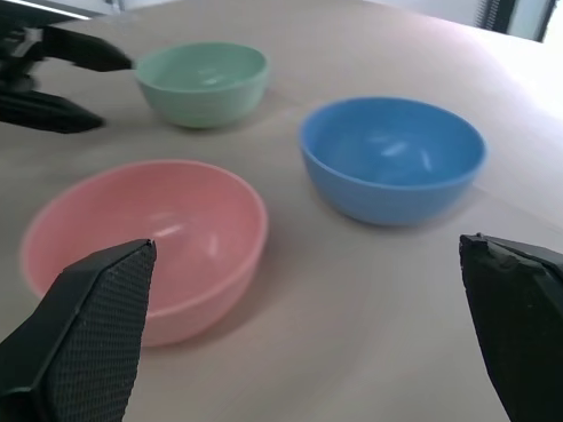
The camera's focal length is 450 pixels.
> Guess how far the surface at (x=141, y=169) is from the lens. (Unit: cm)
29.8
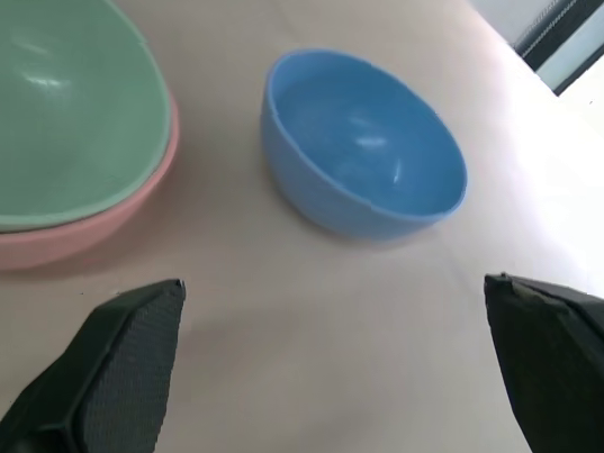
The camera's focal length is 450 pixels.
> Guess how far the surface at (x=81, y=169) is from the lens. (Unit: cm)
21.8
